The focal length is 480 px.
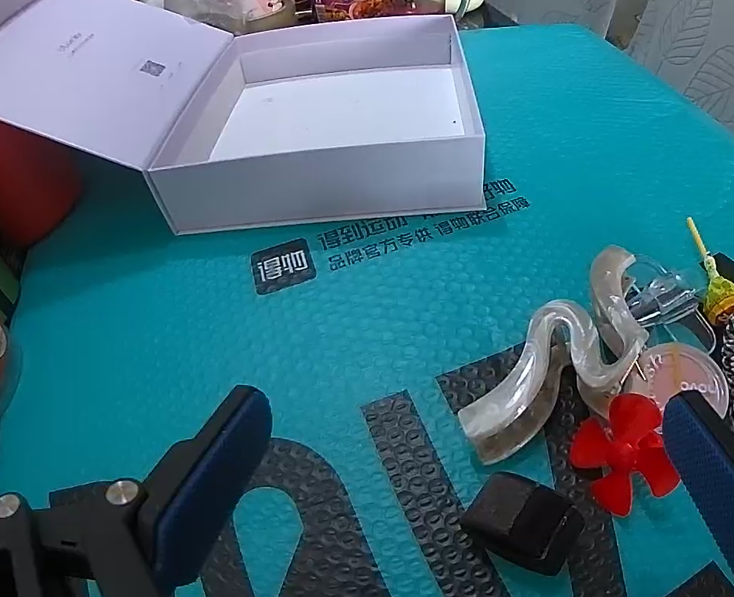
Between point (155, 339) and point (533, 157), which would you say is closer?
point (155, 339)

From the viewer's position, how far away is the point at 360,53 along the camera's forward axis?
0.425 m

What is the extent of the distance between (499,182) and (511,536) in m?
0.240

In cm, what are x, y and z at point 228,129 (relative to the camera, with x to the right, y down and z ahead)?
(-13.1, -14.7, 40.1)

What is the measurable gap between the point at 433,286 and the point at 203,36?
33.5cm

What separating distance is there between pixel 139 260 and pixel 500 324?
249 millimetres

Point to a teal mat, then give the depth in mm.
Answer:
[387, 286], 272 mm

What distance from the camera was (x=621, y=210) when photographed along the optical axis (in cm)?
28.4

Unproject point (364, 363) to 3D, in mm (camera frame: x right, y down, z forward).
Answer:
(-2, 33, 244)

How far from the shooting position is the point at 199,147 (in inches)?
14.10

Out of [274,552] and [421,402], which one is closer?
[274,552]

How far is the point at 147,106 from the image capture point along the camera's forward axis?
1.021 feet

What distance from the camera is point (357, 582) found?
17.8 cm

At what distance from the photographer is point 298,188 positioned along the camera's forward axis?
293 mm

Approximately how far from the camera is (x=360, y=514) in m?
0.197

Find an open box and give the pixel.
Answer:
[325,139]

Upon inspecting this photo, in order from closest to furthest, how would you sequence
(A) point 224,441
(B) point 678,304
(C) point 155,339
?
1. (A) point 224,441
2. (B) point 678,304
3. (C) point 155,339

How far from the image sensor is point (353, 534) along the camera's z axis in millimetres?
191

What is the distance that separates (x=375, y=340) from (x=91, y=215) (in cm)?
28.4
